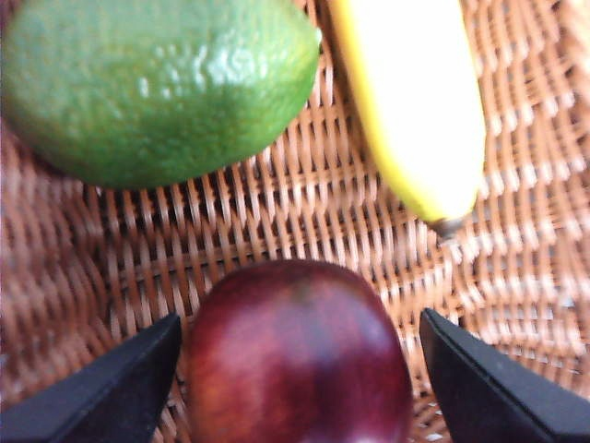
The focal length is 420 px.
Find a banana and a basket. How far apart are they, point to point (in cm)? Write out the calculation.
Banana: at (404, 50), depth ≈ 12.8 cm
Basket: at (99, 262), depth ≈ 13.7 cm
Offset across the image ≈ 11.7 cm
Depth offset = 13.7 − 12.8 = 0.9 cm
Total distance = √(offset across the image² + depth offset²) = √(11.7² + 0.9²) = 11.7 cm
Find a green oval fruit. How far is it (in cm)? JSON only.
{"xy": [138, 92], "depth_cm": 9.5}
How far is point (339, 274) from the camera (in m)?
0.108
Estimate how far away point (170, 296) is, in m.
0.145
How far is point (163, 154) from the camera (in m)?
0.106
